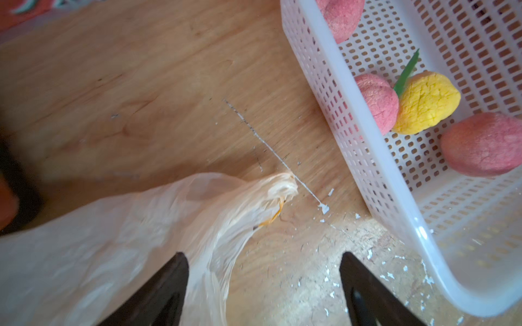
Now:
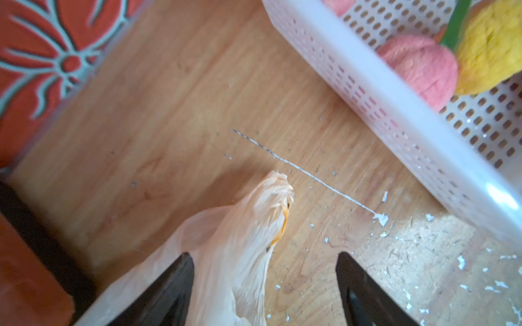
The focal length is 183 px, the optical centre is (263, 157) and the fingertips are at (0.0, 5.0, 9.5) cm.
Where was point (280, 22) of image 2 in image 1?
[290, 28]
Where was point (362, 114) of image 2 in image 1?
[332, 124]
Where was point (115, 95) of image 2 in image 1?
[118, 28]
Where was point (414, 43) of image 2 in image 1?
[377, 81]
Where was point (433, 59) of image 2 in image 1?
[385, 95]
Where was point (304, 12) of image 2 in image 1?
[315, 28]
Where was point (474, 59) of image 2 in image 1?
[410, 108]
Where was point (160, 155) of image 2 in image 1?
[149, 99]
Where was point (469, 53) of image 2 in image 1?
[408, 103]
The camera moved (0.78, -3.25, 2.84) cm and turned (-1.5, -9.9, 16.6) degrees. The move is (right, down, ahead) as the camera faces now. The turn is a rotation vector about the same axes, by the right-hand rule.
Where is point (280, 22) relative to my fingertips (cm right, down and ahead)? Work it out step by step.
Same point in image 1: (290, 28)
Lens distortion: small, but non-square pixels can throw off triangulation
Depth by eye ≈ 18.0 cm
Right of the camera ≈ 1.7 cm
Down from the camera ≈ -12.4 cm
Offset = (right, down, depth) - fingertips = (1.7, -12.4, 18.0) - (0.0, 5.0, 9.5) = (1.7, -17.4, 8.5) cm
Would closing now pinch that exact spot? no
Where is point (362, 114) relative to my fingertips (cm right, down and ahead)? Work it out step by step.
Same point in image 1: (332, 124)
Lens distortion: small
With the camera's turn undone = (332, 124) rotated by (1.5, 9.9, -16.6) degrees = (357, 91)
Disparity in y = 91 - 114 = -23 px
Pixels from centre = 91 - 157 = -66 px
Depth = (focal length * move down - pixels from centre * move ahead) / disparity = (183 * (-3.25) - (-66) * 2.84) / (-23) = (-594.75 - (-187.44)) / (-23) = -407.31 / (-23) = 17.7 cm
Right of the camera ≈ 9.5 cm
Down from the camera ≈ -3.9 cm
Offset = (right, down, depth) - fingertips = (9.5, -3.9, 17.7) - (0.0, 5.0, 9.5) = (9.5, -8.9, 8.2) cm
Would closing now pinch that exact spot? no
